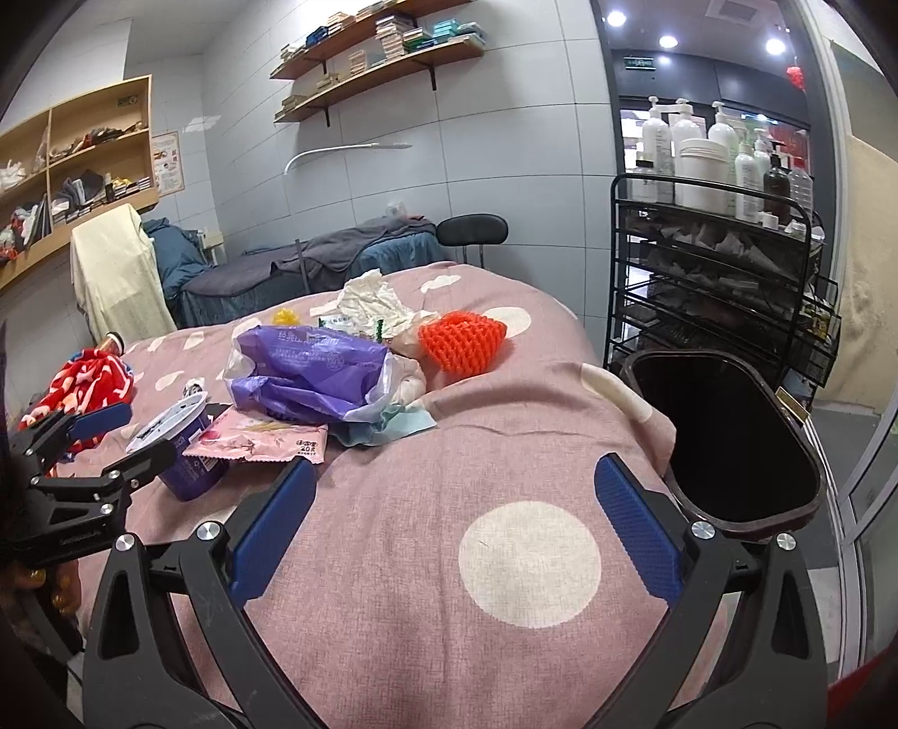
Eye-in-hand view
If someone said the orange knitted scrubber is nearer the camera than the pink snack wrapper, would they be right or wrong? Wrong.
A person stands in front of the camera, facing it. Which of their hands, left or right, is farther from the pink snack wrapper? Left.
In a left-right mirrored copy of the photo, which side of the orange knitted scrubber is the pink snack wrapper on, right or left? Right.
